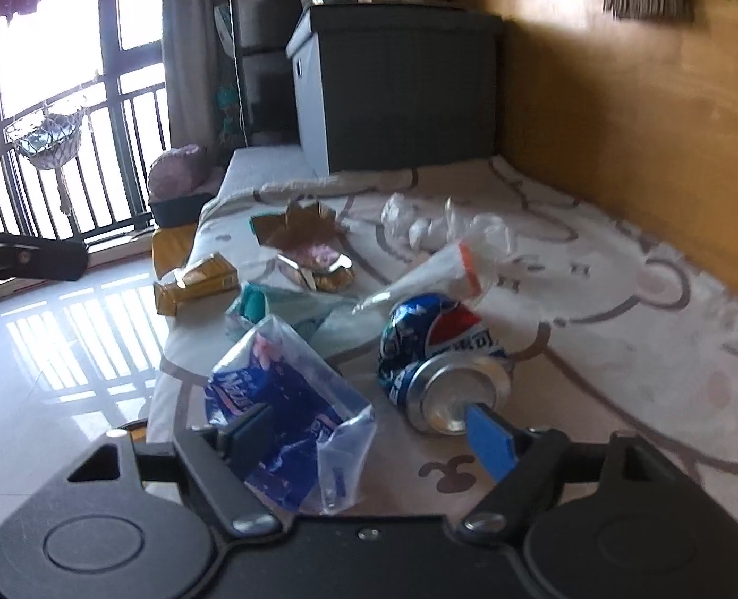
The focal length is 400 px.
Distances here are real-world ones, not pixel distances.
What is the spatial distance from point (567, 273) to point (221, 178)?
1.572m

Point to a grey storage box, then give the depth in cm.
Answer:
(397, 87), 65.3 cm

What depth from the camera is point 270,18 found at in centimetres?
110.2

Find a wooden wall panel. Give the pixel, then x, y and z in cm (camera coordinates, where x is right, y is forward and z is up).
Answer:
[631,103], at (36.6, 41.5, 28.0)

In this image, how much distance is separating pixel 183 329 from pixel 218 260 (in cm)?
9.6

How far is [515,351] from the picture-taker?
31.2cm

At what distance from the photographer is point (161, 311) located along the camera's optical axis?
39.0 centimetres

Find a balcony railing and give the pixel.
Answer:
(18, 184)

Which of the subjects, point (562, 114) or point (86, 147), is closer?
point (562, 114)

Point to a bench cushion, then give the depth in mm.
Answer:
(631, 315), 335 mm

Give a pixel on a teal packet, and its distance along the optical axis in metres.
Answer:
[259,310], 0.287 metres

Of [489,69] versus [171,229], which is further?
[171,229]

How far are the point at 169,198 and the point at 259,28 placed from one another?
74.7cm

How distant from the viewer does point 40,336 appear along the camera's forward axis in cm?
137.2

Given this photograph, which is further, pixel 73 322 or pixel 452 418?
pixel 73 322

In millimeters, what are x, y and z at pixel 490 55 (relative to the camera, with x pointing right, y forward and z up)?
(239, 652, 487)

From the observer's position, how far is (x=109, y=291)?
5.492 feet

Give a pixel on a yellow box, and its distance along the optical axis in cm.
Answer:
(195,283), 39.7 cm

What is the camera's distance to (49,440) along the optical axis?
34.36 inches

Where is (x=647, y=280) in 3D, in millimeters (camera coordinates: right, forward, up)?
(326, 381, 25)

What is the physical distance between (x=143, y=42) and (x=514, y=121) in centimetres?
195.4

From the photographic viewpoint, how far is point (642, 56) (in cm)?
36.1

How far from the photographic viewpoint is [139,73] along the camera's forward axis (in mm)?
1578
